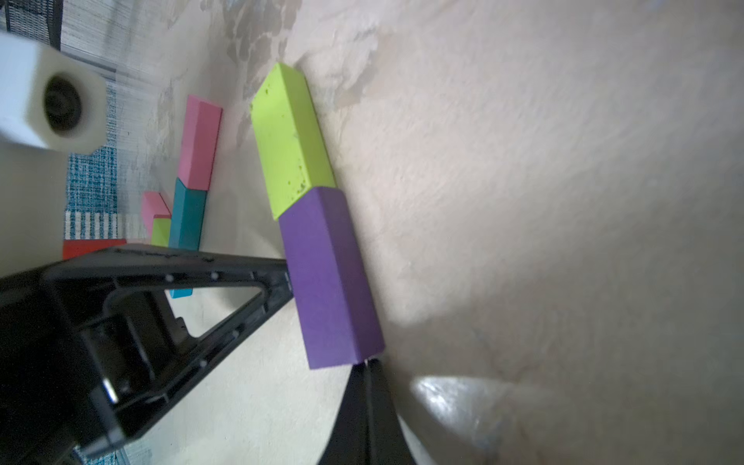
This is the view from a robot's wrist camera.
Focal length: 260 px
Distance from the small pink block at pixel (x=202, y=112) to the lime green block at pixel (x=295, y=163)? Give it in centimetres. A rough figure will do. Approximately 13 cm.
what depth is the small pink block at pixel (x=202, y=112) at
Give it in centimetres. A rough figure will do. Looks like 18 cm.
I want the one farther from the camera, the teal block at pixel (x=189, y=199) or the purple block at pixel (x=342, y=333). The more distant is the teal block.
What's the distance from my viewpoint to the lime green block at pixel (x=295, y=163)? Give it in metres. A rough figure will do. 0.11 m or so.
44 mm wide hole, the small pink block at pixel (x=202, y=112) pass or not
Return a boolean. true
